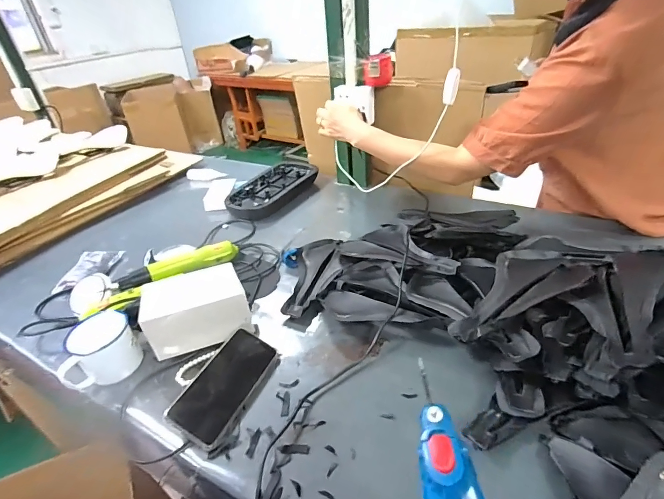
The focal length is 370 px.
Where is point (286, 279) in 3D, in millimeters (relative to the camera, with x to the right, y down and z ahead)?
(-96, 63, 780)

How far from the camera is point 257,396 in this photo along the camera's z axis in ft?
1.741

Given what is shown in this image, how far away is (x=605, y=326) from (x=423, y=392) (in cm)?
23.8

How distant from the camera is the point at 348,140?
791 millimetres

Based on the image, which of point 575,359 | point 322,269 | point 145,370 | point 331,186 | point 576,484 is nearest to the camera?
point 576,484

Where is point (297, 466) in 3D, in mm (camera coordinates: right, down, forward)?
(-41, 263, 448)

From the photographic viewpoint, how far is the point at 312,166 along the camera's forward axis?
1.089 meters

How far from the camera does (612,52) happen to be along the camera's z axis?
1.738 feet

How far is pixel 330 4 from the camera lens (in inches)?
32.29

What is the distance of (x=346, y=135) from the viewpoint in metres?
0.791

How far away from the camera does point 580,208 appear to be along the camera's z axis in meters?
0.828

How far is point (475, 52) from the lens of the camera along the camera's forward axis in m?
2.324

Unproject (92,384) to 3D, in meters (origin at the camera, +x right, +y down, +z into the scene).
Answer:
(-0.365, 0.206, 0.564)

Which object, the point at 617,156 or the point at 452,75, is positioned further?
the point at 617,156

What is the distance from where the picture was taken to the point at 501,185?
2.235 m

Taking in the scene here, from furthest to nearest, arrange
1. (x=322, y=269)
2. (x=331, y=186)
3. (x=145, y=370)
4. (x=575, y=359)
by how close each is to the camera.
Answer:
(x=331, y=186)
(x=322, y=269)
(x=145, y=370)
(x=575, y=359)

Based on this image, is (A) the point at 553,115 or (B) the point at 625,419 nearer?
(B) the point at 625,419

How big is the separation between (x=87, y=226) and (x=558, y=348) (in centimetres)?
110.9

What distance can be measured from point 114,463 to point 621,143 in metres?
1.314

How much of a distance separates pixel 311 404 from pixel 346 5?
2.621 feet

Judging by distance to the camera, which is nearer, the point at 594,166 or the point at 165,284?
the point at 165,284

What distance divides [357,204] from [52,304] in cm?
76.7

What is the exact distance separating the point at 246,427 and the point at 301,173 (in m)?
0.724
